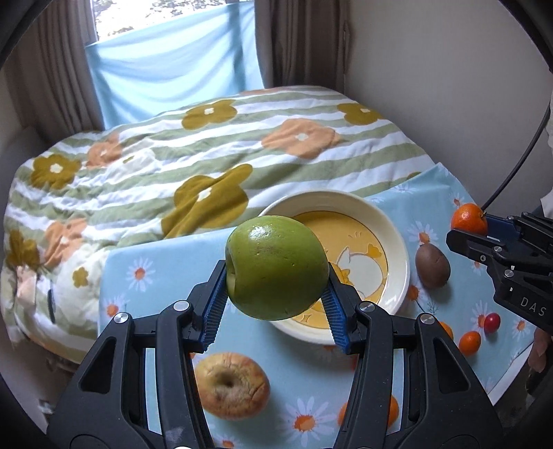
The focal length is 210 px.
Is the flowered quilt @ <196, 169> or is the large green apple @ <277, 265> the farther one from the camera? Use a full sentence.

Comparing the flowered quilt @ <196, 169> with the large green apple @ <277, 265>, the object at greater depth is the flowered quilt.

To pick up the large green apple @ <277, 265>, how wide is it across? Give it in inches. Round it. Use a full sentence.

Width-wise, the large green apple @ <277, 265> comes in at 2 in.

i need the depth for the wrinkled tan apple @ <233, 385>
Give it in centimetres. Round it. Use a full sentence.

The camera is separated from the wrinkled tan apple @ <233, 385> by 13 cm.

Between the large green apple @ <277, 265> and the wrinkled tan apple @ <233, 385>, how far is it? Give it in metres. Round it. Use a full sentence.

In the real scene, the wrinkled tan apple @ <233, 385> and the large green apple @ <277, 265> are separated by 0.13 m, point to point.

